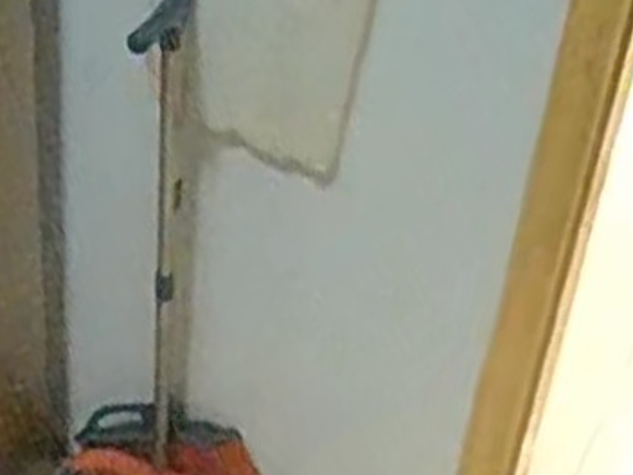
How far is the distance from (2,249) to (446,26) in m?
0.57

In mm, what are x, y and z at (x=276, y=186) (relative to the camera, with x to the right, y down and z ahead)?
(-46, -57, 1491)

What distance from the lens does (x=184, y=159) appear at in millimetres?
1467

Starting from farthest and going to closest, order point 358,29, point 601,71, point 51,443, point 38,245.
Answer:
1. point 51,443
2. point 38,245
3. point 358,29
4. point 601,71

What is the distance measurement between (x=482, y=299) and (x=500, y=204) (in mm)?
124

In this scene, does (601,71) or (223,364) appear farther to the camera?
(223,364)

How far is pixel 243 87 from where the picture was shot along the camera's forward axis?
140.7cm

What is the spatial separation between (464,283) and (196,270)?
32.3 centimetres

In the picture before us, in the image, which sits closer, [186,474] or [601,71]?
[601,71]

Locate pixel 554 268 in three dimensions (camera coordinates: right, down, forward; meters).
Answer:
(0.241, 0.033, 1.361)

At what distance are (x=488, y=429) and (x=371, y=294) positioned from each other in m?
0.23

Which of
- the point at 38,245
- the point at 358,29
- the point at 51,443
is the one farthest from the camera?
the point at 51,443

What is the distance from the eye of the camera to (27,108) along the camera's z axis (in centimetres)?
137.5

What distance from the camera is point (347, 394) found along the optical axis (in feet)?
5.58

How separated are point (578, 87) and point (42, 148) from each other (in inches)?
23.41

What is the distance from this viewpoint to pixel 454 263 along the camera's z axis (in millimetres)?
1590

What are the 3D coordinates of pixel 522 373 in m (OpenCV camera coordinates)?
(0.223, 0.148, 1.444)

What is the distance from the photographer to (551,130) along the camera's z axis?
4.123 feet

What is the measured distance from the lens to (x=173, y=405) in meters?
1.71

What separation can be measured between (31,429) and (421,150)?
624 mm

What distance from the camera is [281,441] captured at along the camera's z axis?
1.73m

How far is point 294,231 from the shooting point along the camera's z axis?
154.4cm

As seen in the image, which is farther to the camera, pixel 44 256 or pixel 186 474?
pixel 186 474
